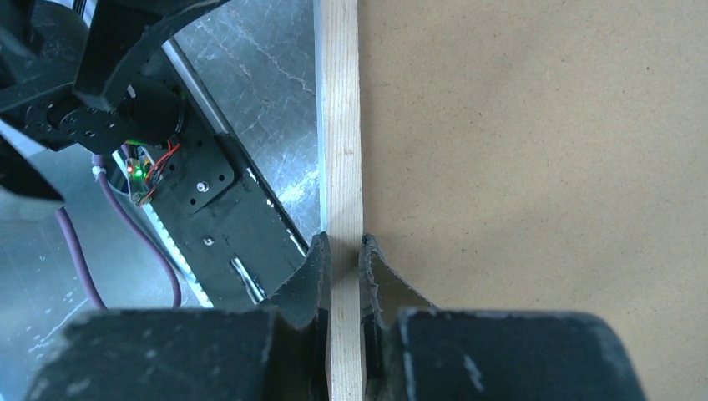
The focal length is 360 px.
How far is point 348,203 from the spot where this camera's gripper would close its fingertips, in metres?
0.019

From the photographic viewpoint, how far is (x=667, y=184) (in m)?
0.178

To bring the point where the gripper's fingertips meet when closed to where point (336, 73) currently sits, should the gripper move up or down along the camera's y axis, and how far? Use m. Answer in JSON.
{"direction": "up", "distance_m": 0.066}

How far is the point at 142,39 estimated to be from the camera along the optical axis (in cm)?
15.2

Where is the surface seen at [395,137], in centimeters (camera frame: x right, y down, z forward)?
(2.0, -3.0, 17.1)

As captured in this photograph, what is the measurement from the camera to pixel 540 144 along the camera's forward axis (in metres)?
0.175

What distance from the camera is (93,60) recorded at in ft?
0.484

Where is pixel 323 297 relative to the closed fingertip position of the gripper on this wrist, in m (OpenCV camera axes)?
(-0.005, 0.005, -0.067)

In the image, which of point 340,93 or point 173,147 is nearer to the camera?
point 340,93

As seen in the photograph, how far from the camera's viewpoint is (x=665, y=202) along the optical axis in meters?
0.178

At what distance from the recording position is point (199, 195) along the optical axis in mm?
347

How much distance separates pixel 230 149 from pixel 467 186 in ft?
0.795

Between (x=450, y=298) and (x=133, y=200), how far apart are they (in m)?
0.326

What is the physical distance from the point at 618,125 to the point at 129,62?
0.229 metres

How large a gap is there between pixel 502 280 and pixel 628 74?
118mm

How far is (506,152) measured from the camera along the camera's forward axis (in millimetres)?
174

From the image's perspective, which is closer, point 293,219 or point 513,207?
point 513,207

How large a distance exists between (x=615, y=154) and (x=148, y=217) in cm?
39.6

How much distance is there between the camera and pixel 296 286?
0.091 meters

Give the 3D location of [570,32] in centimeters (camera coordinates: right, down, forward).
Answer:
(10.5, -8.1, 17.2)

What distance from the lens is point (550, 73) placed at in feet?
0.567

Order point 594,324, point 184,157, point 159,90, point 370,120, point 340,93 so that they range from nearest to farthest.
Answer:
point 594,324 < point 340,93 < point 370,120 < point 159,90 < point 184,157

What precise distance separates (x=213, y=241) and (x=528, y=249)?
0.281m

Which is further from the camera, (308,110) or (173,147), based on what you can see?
(173,147)

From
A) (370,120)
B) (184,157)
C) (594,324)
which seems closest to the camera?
(594,324)

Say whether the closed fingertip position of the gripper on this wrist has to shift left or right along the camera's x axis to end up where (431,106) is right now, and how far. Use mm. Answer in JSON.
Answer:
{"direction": "right", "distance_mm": 39}

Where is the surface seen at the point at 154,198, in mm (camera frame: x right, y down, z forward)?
(-201, -4, 366)
